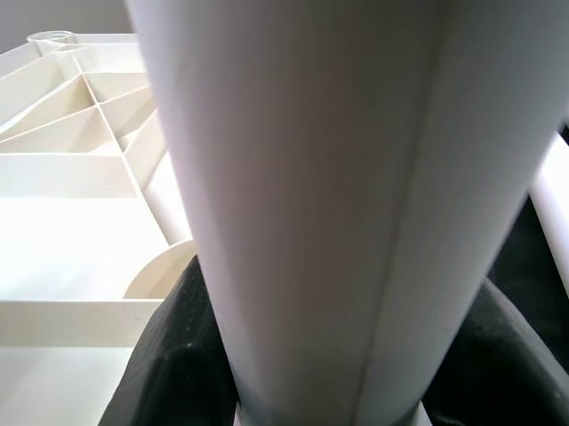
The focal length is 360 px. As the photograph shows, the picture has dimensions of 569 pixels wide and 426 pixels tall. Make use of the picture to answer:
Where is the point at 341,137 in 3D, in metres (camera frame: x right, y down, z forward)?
(0.006, -0.008, 0.041)

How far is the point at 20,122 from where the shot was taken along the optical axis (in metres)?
0.251

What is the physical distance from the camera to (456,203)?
45mm

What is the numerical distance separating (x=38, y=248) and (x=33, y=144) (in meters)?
0.101

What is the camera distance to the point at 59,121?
25.1 cm

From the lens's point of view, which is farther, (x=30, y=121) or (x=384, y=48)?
(x=30, y=121)

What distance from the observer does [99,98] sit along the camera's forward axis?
1.005ft

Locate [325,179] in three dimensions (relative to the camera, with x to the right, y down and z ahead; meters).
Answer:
(0.005, -0.003, 0.044)

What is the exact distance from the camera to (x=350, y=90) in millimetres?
39

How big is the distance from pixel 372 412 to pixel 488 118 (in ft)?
0.156

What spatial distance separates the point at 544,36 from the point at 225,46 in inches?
1.32

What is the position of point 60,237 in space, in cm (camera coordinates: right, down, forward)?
(-10.8, 1.4, 17.0)

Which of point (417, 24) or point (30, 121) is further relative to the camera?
point (30, 121)

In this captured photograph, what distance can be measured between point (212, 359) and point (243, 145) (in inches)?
1.39

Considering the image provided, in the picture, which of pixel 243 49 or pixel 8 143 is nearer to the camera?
pixel 243 49

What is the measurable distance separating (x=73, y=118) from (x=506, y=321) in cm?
28.6

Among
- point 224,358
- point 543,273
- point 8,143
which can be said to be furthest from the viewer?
point 8,143

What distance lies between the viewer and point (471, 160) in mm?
43

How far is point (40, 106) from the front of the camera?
27.7 centimetres

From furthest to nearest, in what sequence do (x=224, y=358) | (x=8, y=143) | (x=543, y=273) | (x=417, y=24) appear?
(x=8, y=143)
(x=543, y=273)
(x=224, y=358)
(x=417, y=24)

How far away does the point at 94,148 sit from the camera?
23.9 cm

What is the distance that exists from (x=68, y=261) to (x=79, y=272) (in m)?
0.010

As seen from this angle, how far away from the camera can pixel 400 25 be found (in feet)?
0.117
